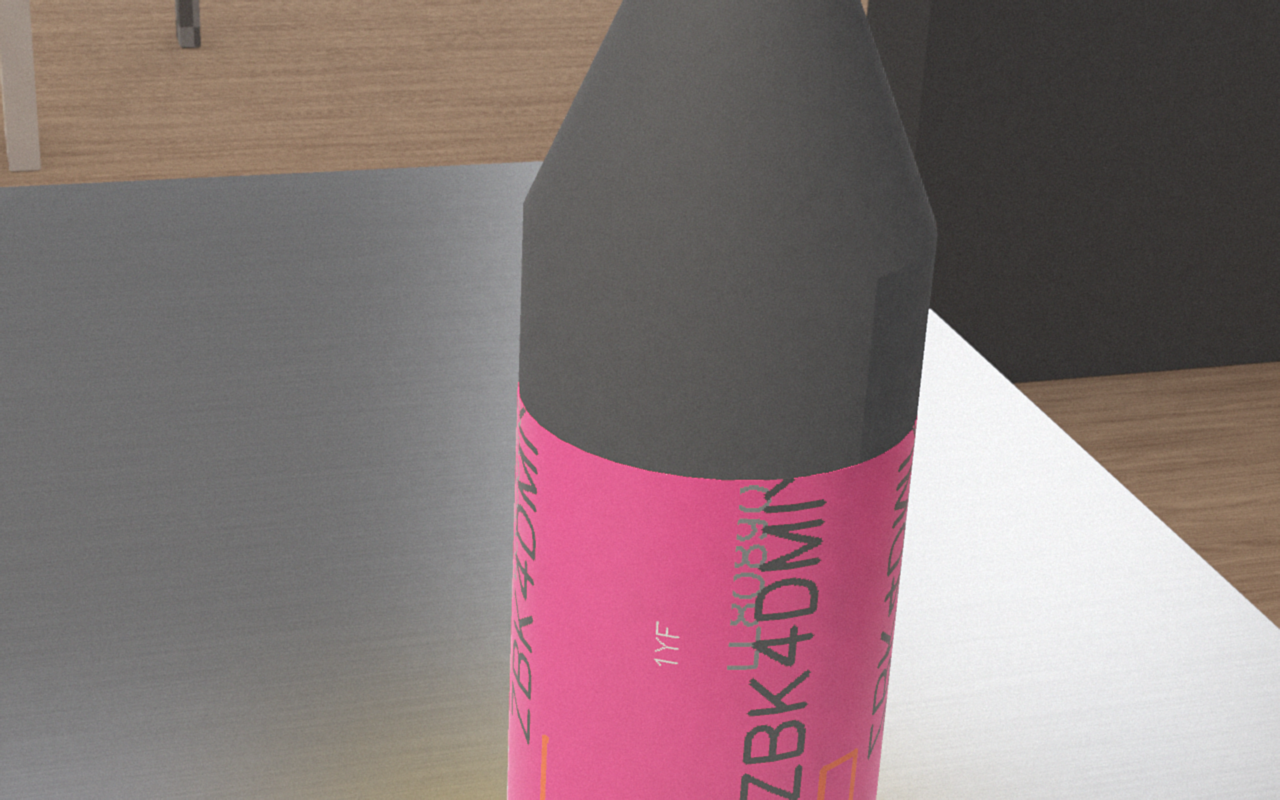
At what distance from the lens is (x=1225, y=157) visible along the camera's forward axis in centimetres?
259.5

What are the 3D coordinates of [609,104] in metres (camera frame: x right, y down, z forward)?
(-0.005, -0.051, 0.377)

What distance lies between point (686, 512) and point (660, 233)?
0.05 meters

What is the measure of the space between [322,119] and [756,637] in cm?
317.4

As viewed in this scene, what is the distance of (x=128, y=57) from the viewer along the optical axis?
3.76 meters

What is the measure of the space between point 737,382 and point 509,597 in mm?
282

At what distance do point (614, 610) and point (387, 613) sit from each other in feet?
0.80

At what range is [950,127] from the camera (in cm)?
247.1

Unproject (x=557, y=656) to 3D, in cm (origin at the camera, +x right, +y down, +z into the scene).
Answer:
(-1.5, 4.8, 41.0)

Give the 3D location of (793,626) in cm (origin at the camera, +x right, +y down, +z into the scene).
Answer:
(2.8, 4.1, 39.6)

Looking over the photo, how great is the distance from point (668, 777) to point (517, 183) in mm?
608

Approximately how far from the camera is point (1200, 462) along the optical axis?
2.46m

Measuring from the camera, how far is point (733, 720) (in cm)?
40.2

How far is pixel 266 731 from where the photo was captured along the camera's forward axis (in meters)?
0.57

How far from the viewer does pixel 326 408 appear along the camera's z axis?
0.76 meters

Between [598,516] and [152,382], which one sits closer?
[598,516]

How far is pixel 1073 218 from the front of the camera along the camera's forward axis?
256.8 cm

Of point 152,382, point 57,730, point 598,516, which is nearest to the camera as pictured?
point 598,516

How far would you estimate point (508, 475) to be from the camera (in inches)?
28.22

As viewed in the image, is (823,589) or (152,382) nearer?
(823,589)

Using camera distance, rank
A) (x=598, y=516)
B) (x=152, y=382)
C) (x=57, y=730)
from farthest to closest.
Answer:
(x=152, y=382)
(x=57, y=730)
(x=598, y=516)

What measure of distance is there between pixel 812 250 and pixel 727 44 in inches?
1.47
